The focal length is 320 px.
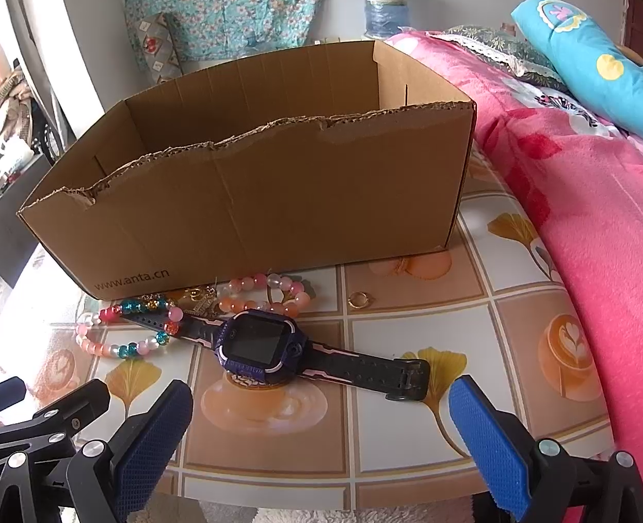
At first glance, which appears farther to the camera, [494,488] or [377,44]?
[377,44]

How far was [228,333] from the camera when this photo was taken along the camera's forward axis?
182 millimetres

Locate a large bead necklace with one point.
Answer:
[115, 349]

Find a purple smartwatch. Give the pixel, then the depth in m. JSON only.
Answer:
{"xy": [265, 343], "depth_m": 0.175}

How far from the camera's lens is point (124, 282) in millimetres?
212

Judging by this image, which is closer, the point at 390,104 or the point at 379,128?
the point at 379,128

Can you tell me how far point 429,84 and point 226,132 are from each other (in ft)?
0.864

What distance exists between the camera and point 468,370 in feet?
0.530

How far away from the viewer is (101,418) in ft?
0.524

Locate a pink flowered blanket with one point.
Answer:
[631,263]

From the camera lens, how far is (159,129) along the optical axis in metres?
0.341

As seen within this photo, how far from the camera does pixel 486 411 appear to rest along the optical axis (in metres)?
0.078

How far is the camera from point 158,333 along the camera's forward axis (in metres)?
0.191

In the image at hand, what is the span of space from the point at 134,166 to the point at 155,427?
0.130 m

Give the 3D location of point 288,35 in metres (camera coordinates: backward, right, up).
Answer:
(-1.586, -0.196, 1.400)

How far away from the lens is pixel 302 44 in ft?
5.263

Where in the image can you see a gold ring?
(359, 300)

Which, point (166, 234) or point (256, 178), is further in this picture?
point (166, 234)

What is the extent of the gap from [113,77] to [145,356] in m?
1.907

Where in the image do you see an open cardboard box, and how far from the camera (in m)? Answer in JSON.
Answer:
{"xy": [269, 202], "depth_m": 0.176}

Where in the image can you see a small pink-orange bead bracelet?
(269, 294)

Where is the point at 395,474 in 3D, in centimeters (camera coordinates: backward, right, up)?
(-13.0, 3.8, -10.6)

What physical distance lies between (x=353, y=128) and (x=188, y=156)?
0.083m
